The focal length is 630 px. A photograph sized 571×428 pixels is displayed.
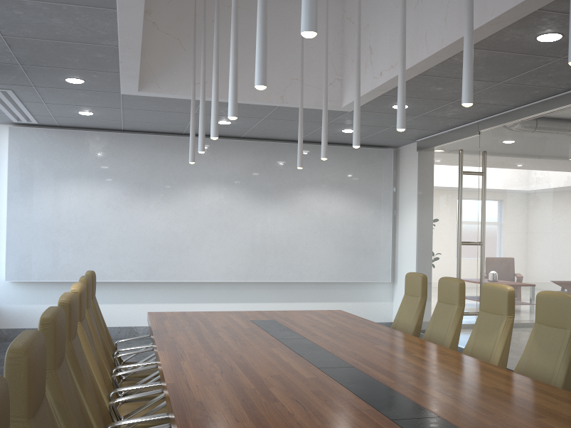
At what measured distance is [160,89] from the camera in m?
7.77

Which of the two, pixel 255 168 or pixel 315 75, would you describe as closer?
pixel 315 75

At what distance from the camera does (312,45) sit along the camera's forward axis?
8261 mm

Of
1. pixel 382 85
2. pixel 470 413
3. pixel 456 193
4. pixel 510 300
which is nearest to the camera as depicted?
pixel 470 413

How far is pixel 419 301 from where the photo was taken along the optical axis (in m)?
6.79

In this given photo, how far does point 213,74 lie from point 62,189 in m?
5.63

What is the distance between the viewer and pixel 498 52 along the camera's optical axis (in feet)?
18.9

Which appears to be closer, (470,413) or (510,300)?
(470,413)

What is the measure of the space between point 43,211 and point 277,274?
401cm

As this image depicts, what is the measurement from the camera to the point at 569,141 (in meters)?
7.17

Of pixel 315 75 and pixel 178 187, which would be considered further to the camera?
pixel 178 187

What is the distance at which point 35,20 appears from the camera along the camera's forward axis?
17.3ft

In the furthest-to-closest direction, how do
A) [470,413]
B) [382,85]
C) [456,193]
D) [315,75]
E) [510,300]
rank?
1. [456,193]
2. [315,75]
3. [382,85]
4. [510,300]
5. [470,413]

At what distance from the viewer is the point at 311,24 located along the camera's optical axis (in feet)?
8.73

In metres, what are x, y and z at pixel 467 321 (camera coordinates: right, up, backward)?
(2.68, -1.57, -9.18)

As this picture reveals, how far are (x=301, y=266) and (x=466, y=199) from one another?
327 cm

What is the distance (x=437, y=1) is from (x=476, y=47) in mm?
575

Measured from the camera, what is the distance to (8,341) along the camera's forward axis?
33.3 ft

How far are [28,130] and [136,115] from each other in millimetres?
2129

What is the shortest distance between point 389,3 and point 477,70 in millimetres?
1264

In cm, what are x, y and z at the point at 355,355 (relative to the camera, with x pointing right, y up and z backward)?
(52, -106, -471)

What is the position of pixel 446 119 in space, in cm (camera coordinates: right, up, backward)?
(232, 135, -905)

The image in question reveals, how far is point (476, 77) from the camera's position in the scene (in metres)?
6.66
